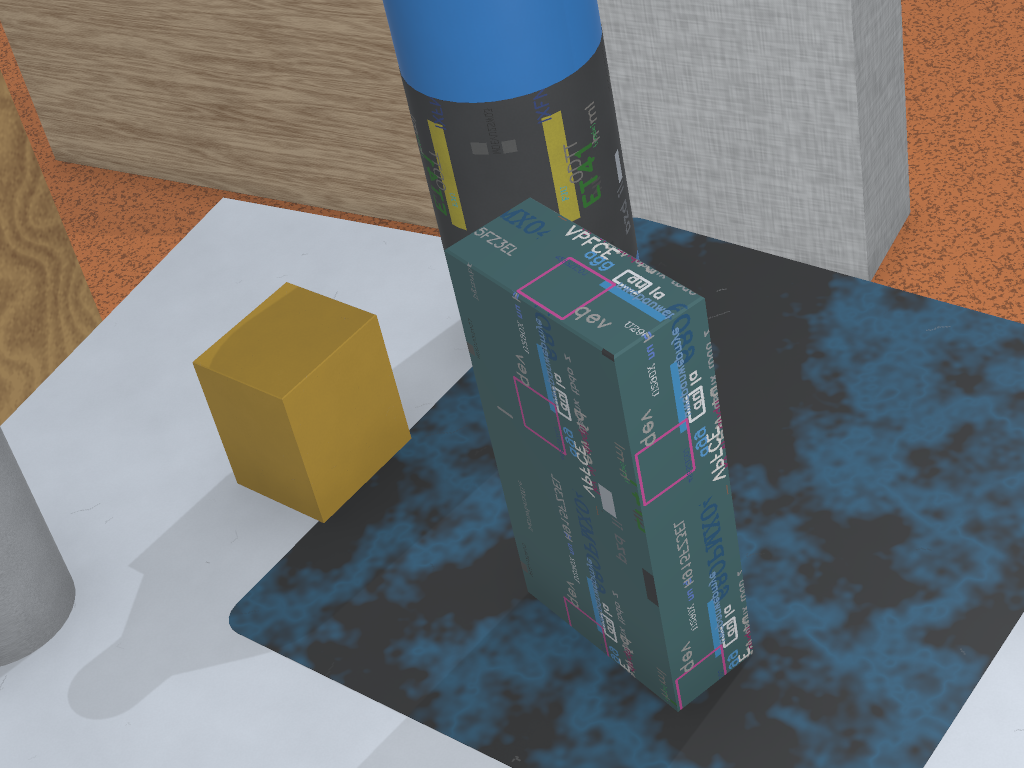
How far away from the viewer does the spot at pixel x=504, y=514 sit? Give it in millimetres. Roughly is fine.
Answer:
804
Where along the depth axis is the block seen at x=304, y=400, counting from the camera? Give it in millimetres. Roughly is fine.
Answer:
783
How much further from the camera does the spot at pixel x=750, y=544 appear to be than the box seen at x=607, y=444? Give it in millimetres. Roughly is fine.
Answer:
135
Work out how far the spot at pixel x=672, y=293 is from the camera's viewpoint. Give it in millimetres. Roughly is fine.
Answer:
612
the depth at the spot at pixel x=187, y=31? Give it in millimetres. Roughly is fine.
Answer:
2509
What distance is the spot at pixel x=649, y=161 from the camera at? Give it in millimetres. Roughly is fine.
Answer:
2318
